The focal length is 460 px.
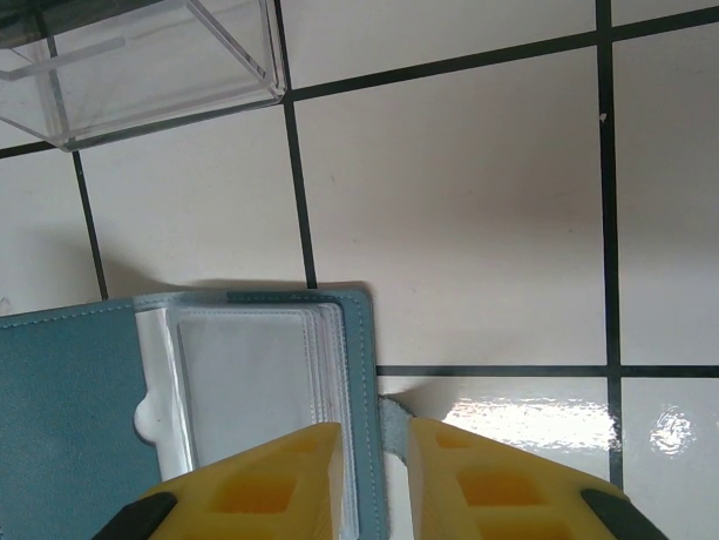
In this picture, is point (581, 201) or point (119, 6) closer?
point (581, 201)

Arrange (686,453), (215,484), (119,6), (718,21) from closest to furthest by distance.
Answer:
(215,484), (718,21), (686,453), (119,6)

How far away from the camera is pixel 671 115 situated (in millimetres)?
128

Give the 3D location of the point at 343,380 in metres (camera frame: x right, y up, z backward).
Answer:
(-0.006, -0.040, -0.167)

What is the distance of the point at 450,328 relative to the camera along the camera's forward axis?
0.158 metres

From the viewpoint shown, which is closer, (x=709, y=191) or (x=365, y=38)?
(x=709, y=191)

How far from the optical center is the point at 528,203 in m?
0.144

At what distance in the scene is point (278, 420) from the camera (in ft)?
0.575

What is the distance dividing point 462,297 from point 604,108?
2.77 inches

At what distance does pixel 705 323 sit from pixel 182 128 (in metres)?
0.188

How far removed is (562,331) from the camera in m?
0.147

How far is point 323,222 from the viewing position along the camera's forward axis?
165mm

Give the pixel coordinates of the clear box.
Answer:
(142, 58)

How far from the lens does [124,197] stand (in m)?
0.190

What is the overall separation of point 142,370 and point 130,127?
9.7 cm

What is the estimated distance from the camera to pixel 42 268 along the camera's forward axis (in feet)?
0.692

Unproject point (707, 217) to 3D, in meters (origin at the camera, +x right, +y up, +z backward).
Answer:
(0.099, 0.015, -0.130)

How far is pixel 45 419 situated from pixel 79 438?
1.4 centimetres
